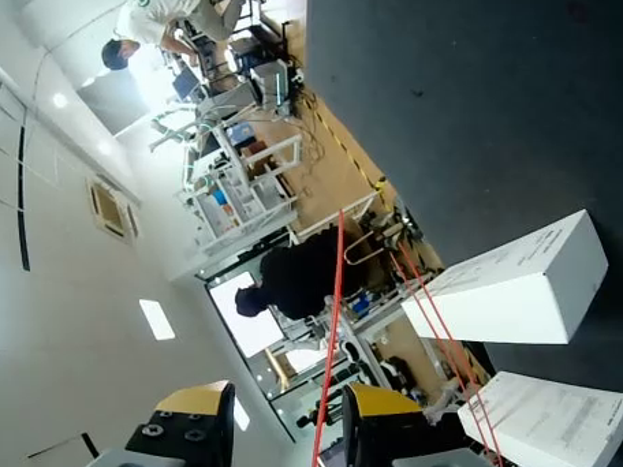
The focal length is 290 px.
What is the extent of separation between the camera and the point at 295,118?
2823mm

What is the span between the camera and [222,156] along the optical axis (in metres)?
5.230

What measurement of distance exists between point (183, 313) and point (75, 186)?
2.737m

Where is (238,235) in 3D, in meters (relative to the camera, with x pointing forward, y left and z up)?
(4.677, 1.208, -0.025)

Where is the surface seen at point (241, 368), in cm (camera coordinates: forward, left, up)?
(549.4, 146.9, -283.7)

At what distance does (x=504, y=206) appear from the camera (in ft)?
0.907

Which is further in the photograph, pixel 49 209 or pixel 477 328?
pixel 49 209

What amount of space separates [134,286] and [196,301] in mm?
2325

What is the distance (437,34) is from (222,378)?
5.142 meters

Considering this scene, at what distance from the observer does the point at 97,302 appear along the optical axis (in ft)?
7.122

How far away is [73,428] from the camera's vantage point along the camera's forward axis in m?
1.021

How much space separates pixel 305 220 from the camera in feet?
15.873

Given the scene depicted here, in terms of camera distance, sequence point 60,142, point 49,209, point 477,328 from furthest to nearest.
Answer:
point 60,142 > point 49,209 > point 477,328

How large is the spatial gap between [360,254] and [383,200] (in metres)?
0.708

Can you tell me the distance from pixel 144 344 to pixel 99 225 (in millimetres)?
1586

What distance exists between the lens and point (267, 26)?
207.9 cm

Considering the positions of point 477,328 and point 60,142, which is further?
point 60,142

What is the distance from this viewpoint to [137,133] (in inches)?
198.57

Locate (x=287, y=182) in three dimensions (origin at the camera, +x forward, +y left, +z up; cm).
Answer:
(461.1, 37.9, 83.2)

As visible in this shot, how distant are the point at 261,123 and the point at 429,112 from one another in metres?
4.151

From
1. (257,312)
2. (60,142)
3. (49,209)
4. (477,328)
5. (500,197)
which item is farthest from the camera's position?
(60,142)

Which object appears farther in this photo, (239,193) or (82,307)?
(239,193)

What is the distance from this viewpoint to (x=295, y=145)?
10.089ft
